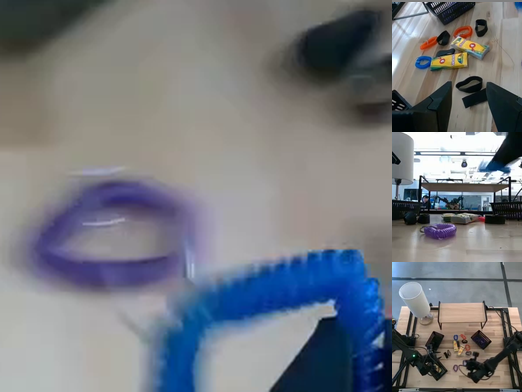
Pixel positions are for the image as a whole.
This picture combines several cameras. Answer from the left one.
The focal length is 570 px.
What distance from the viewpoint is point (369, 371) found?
0.087 m

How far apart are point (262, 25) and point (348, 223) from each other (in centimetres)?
10.5

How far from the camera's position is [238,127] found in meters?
0.241

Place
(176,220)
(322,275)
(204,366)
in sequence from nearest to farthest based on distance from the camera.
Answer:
1. (322,275)
2. (204,366)
3. (176,220)

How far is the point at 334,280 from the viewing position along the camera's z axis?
9.8cm

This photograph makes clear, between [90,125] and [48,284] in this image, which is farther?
[90,125]

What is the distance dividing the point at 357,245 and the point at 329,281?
128 millimetres

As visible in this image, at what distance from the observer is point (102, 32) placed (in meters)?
0.256

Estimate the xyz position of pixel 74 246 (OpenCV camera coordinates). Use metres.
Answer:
(-0.040, 0.018, 0.207)

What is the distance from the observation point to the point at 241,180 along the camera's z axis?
0.229 m

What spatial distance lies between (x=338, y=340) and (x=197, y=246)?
0.125 metres

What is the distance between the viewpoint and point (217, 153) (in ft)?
0.765

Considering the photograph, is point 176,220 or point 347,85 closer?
point 176,220

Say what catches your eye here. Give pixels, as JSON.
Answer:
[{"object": "blue coil band", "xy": [255, 306]}]

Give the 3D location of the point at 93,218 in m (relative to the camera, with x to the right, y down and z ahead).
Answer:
(-0.034, 0.008, 0.214)

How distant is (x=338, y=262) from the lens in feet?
0.328

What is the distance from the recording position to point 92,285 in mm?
199

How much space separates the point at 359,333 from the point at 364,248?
0.133 metres
